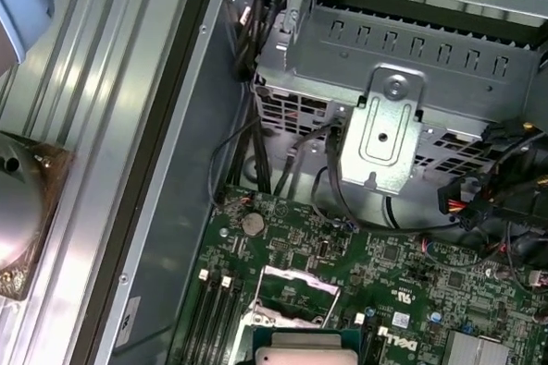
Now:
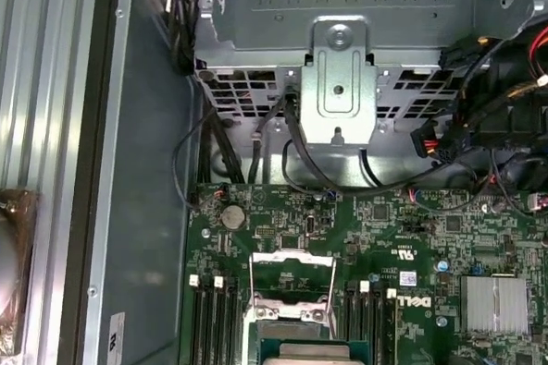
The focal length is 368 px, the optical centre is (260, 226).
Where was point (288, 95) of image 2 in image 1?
[333, 127]
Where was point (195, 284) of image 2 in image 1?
[204, 278]
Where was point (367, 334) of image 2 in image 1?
hidden
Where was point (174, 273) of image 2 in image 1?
[186, 263]
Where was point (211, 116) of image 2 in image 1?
[255, 124]
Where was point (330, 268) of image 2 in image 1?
[332, 296]
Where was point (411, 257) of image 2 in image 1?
[408, 301]
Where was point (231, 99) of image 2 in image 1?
[278, 114]
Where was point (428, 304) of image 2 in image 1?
[413, 348]
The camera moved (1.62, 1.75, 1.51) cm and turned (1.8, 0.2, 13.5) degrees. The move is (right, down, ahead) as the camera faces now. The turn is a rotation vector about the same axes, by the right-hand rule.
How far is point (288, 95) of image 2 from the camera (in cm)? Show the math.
Same point in image 1: (333, 127)
Lens distortion: small
Without the rotation = (333, 127) rotated by (-1.8, -0.2, -13.5) degrees = (308, 125)
Shift in y = 125 - 95 = 30 px
Pixels from centre = 125 - 226 = -101 px
Depth = (focal length · move down - pixels from centre · move ahead) / shift = (368 · 1.75 - (-101) · 1.51) / 30 = (644 - (-152.51)) / 30 = 796.51 / 30 = 26.6 cm
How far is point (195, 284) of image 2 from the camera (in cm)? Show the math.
Same point in image 1: (204, 278)
Lens distortion: small
Without the rotation = (204, 278) rotated by (-1.8, -0.2, -13.5) degrees = (218, 302)
Shift in x = 218 - 195 = 23 px
Pixels from centre = 218 - 260 = -42 px
Depth = (focal length · move right - pixels from centre · move ahead) / shift = (368 · 1.62 - (-42) · 1.51) / 23 = (596.16 - (-63.42)) / 23 = 659.58 / 23 = 28.7 cm
